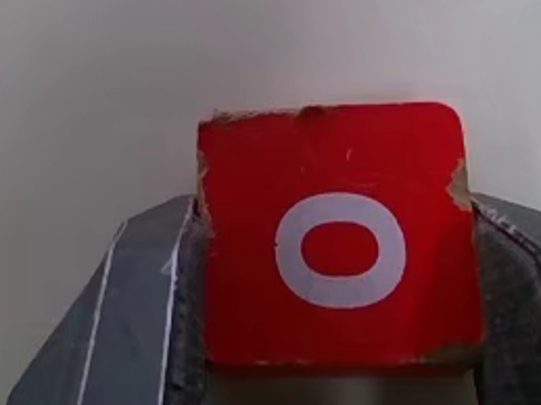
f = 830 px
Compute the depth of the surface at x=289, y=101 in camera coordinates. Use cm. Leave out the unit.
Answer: 11.4
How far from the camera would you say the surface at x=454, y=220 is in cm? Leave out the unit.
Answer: 9.6
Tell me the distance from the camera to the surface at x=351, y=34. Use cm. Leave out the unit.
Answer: 11.5
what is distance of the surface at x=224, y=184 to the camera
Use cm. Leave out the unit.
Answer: 9.6
